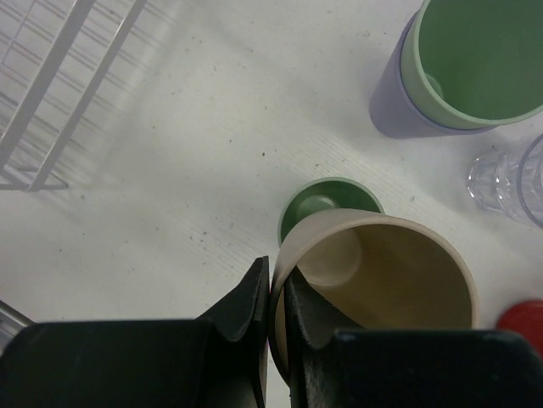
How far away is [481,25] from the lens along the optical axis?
20.8 centimetres

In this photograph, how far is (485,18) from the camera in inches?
7.96

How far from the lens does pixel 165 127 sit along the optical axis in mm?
337

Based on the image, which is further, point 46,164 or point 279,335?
point 46,164

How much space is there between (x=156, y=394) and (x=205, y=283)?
1.094 ft

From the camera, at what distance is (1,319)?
14.12 inches

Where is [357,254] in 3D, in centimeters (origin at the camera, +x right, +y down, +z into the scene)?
(4.7, 2.7, 19.9)

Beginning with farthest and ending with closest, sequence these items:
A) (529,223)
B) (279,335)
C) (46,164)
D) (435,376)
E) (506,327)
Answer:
(506,327) > (46,164) > (529,223) > (279,335) > (435,376)

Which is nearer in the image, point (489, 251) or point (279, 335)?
point (279, 335)

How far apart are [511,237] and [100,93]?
442mm

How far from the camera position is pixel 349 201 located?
10.20 inches

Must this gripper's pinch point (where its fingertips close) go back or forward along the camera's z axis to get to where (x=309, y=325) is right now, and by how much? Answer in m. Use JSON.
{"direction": "back", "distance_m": 0.109}

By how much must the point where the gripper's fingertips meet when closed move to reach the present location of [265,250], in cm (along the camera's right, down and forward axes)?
(-1.1, 2.4, 19.6)

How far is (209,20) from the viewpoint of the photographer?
0.326 m

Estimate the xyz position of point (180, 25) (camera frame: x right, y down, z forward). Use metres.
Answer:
(-0.097, -0.182, 0.328)

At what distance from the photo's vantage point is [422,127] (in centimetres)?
22.4

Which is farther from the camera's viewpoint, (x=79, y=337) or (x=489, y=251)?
(x=489, y=251)

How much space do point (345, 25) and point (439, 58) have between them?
0.108 meters

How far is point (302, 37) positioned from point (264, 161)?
126mm

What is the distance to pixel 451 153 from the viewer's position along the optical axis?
330 millimetres

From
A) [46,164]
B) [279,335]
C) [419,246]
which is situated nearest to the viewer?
[279,335]

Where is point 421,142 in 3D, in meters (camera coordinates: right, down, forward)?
(0.142, -0.066, 0.330)

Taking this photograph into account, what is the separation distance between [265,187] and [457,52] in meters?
0.196

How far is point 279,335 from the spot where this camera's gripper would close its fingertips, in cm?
4.2

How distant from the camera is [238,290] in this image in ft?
0.316

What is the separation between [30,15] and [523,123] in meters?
0.502

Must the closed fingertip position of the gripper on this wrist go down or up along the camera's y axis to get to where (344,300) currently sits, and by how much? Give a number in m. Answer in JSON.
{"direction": "down", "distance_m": 0.035}
